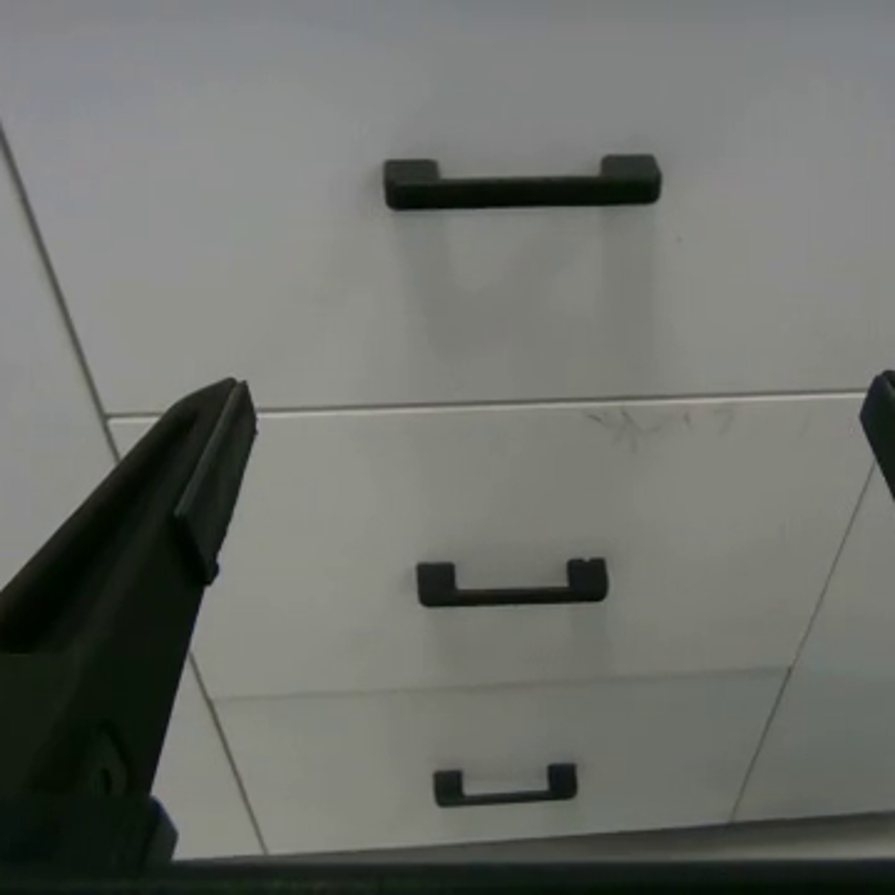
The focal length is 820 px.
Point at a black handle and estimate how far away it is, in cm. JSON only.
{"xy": [523, 182], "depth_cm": 29.9}
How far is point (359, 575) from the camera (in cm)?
45.0
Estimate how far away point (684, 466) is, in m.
0.420
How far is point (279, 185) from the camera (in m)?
0.312
